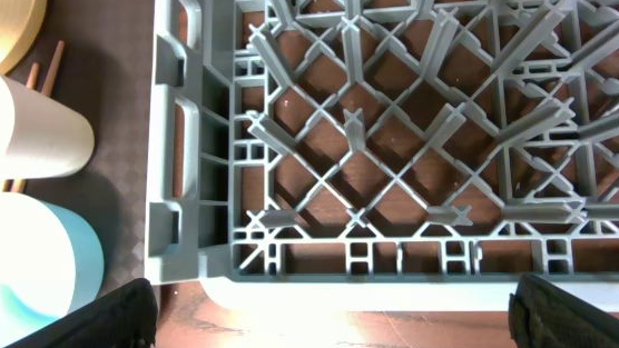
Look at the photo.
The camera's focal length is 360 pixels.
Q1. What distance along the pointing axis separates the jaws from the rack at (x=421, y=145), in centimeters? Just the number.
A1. 18.8

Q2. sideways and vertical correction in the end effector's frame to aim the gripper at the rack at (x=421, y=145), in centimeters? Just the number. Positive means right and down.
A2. [7.0, 2.1]

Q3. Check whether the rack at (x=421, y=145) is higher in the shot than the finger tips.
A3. yes

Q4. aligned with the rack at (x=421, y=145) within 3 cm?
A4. no

